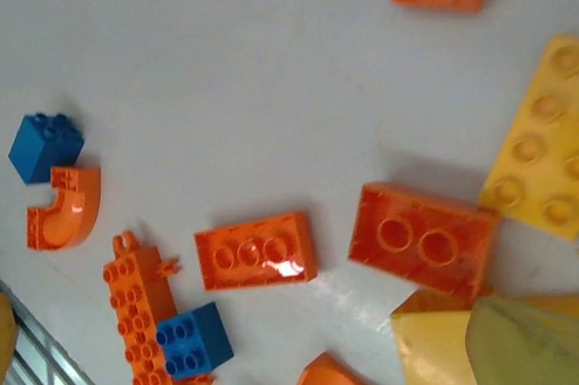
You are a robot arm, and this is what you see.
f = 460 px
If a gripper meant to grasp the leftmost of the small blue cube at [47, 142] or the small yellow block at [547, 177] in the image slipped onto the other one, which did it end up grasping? the small yellow block
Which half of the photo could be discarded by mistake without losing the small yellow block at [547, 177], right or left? left
